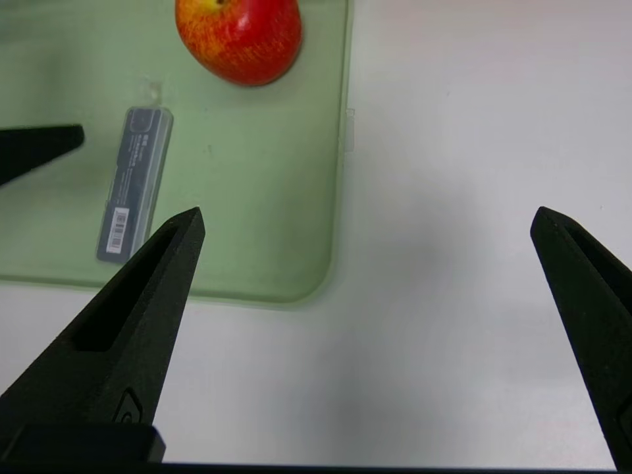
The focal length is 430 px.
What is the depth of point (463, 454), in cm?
24.7
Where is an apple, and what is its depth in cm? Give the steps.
Pixel: (239, 33)
Edges: (184, 42), (301, 42)
Apparent size = 301 − 184 = 117 px
Actual size ≈ 7.7 cm
Distance = focal length × actual size / apparent size = 430 × 7.7 / 117 = 28.3 cm
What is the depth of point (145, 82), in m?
0.355
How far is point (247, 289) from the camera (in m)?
0.300
